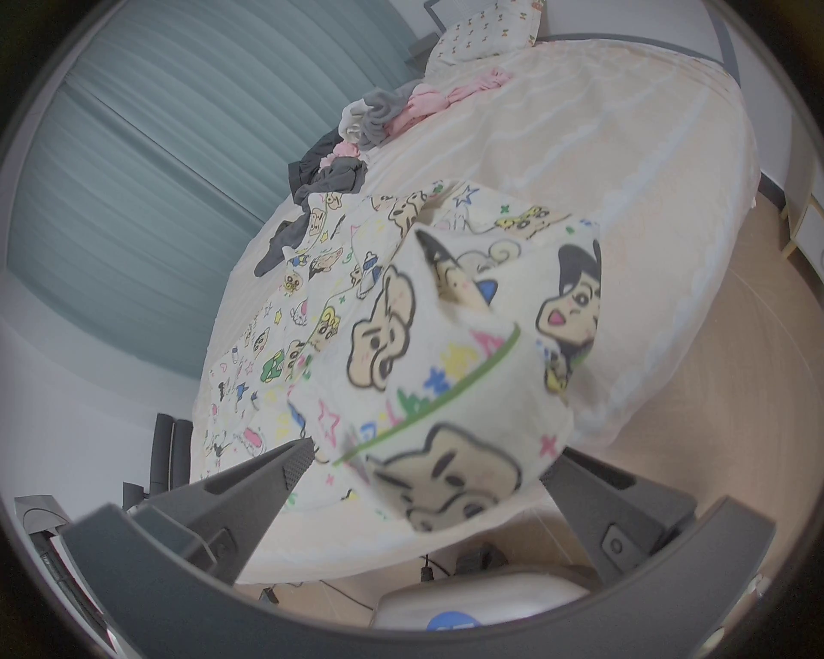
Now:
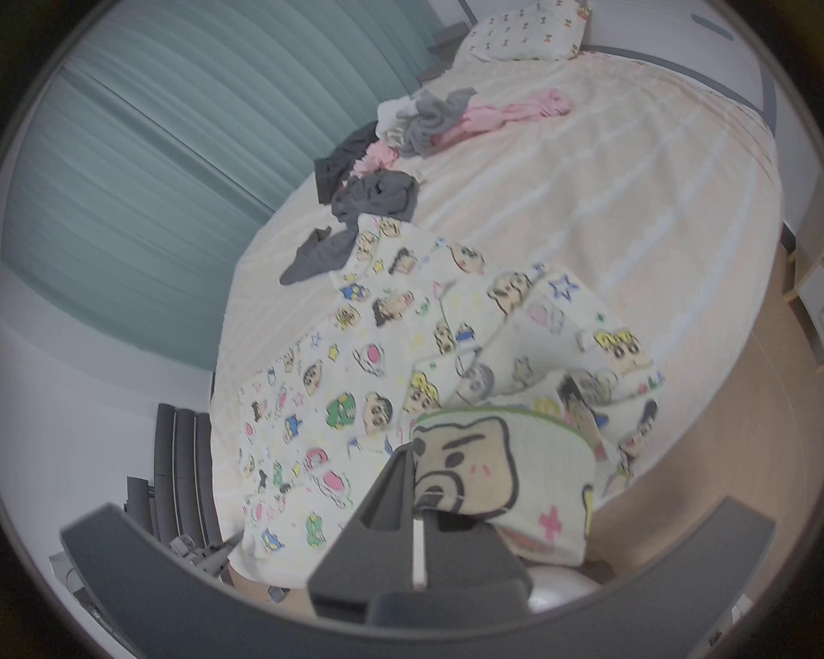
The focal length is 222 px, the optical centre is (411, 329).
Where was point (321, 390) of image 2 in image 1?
[264, 352]
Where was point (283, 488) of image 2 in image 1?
[219, 452]
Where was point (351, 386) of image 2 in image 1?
[284, 342]
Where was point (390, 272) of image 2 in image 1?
[331, 237]
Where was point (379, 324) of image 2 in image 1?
[310, 278]
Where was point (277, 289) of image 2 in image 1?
[253, 282]
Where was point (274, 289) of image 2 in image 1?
[252, 283]
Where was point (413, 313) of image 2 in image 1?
[340, 263]
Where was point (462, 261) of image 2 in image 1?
[378, 204]
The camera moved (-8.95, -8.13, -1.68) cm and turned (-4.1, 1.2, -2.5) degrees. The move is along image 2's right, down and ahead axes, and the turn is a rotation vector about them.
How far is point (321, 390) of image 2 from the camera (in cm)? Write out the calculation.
Match in image 1: (264, 352)
Lens distortion: too large to triangulate
Depth by eye ~ 29.3 cm
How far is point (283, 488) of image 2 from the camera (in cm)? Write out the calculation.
Match in image 1: (219, 452)
Lens distortion: too large to triangulate
Depth by eye ~ 22.9 cm
